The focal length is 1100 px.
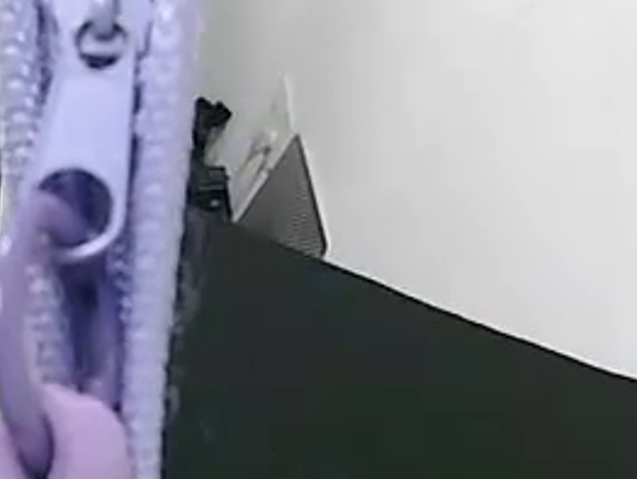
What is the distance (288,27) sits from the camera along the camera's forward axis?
150.3 cm

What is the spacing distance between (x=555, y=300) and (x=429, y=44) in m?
0.381

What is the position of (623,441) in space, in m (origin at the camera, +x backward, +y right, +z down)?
(-0.567, 0.151, 0.101)

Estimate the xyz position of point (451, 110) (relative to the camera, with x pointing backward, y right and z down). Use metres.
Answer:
(-1.095, 0.125, -0.122)

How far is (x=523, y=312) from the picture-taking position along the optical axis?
0.911 meters

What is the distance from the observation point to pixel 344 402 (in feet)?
1.578

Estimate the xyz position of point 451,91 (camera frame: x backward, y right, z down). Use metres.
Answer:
(-1.104, 0.126, -0.142)

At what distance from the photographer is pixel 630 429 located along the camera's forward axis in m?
0.582

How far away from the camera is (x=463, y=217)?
102.9 cm

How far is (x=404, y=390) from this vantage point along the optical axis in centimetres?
51.1

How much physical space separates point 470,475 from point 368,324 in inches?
3.69

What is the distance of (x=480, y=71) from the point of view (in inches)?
42.18

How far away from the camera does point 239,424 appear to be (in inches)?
17.15

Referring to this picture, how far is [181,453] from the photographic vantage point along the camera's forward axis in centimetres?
40.7
